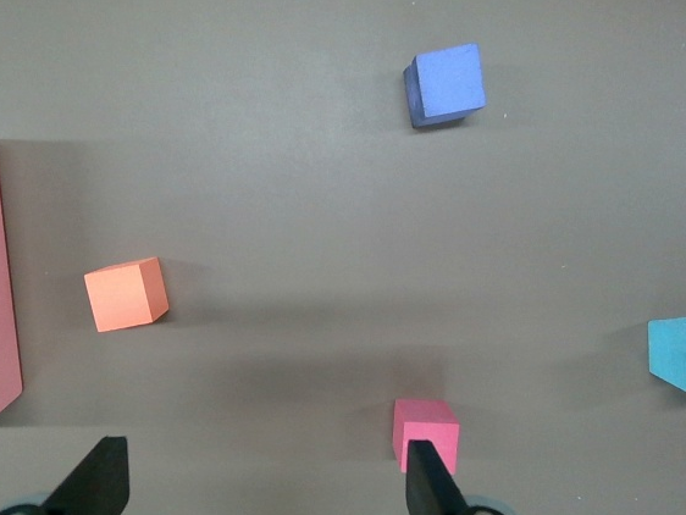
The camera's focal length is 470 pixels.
* **required jaw opening for the orange cube near x=126, y=291:** 0.08 m
* **the orange cube near x=126, y=291 distance from lens:** 0.48 m
* **distance between the sky-blue cube near x=443, y=79 and the orange cube near x=126, y=291:** 0.37 m
* **camera range to the sky-blue cube near x=443, y=79:** 0.44 m
